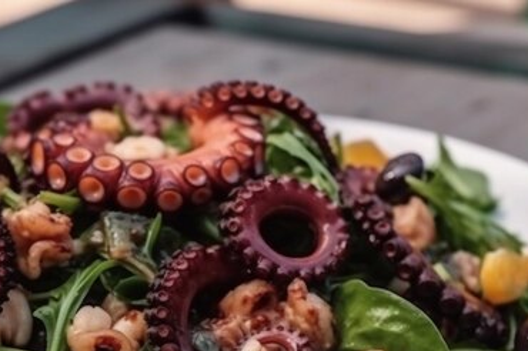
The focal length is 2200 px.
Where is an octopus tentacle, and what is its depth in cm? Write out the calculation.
Pixel: (418, 267)
Opposite edges: (341, 176), (490, 346)
Apparent size = sqrt((490 - 341)**2 + (346 - 176)**2) = 226 px
Real size ~ 7.9 cm
Distance from the camera = focal length * real size / apparent size = 2200 * 7.9 / 226 = 76.9 cm
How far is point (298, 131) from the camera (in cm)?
82.7
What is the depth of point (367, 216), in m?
0.775
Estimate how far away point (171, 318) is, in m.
0.727
